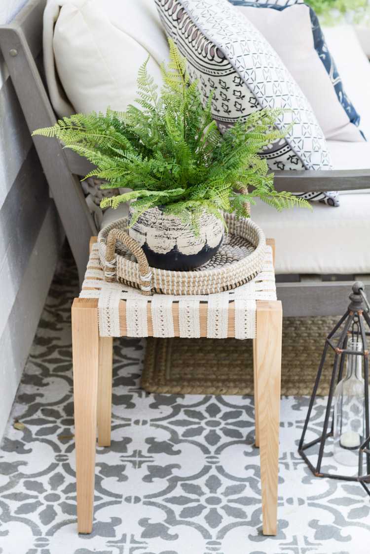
Prompt: How long would the green fern plant at (177, 150) be if I held it up to a ruler?
Response: 0.55 meters

Prompt: how long is the woven round tray at (192, 282) actually, not in the image
Response: 0.33 meters

Prompt: Teleop here, how wide is the glass bottle so I can set the jaws?
Response: 0.07 meters

Prompt: How long is it, the light wood table leg at (85, 404)?
Response: 0.48 meters

Prompt: For my lab report, what is the width of the light wood table leg at (85, 404)?
Response: 0.04 meters

Prompt: From the image, estimate how long the black and white planter really is.
Response: 0.18 meters

Prompt: What's the biggest dimension of the glass bottle?
Response: 0.28 meters

